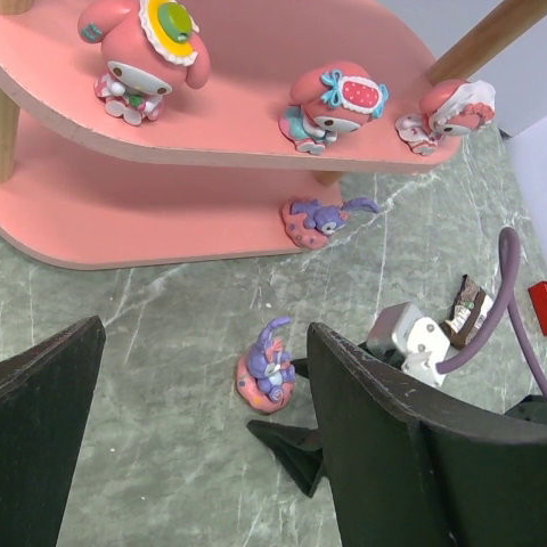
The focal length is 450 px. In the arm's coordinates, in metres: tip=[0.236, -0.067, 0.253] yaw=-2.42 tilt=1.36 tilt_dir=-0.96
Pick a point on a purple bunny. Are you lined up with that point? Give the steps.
Purple bunny: pixel (266, 356)
Where the gripper would land if lowered straight down: (69, 418)
Offset right in the image ≈ 0.155 m
Offset up in the image ≈ 0.063 m
Image right, in the arm's axes = (cos(yaw), sin(yaw)) = (cos(-2.42), sin(-2.42)) = (-0.751, -0.661)
Image up, in the arm's axes = (-sin(yaw), cos(yaw)) = (0.661, -0.751)
Move = offset right × image right + offset up × image up = 0.155 × (-0.751, -0.661) + 0.063 × (0.661, -0.751) = (-0.075, -0.150) m
Goal = tip + move = (0.236, -0.067) + (-0.075, -0.150) = (0.161, -0.217) m
Distance to move = √((-0.075)² + (-0.150)²) = 0.168 m
Lined up (within 0.02 m)? 0.168 ≥ 0.02, so no
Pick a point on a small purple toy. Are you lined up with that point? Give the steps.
Small purple toy: pixel (311, 221)
Where the gripper would land if lowered straight down: (69, 418)
Offset right in the image ≈ 0.192 m
Offset up in the image ≈ 0.197 m
Image right, in the arm's axes = (cos(yaw), sin(yaw)) = (cos(-2.42), sin(-2.42)) = (-0.751, -0.661)
Image up, in the arm's axes = (-sin(yaw), cos(yaw)) = (0.661, -0.751)
Move = offset right × image right + offset up × image up = 0.192 × (-0.751, -0.661) + 0.197 × (0.661, -0.751) = (-0.014, -0.275) m
Goal = tip + move = (0.236, -0.067) + (-0.014, -0.275) = (0.222, -0.342) m
Distance to move = √((-0.014)² + (-0.275)²) = 0.275 m
Lined up (within 0.02 m)? 0.275 ≥ 0.02, so no
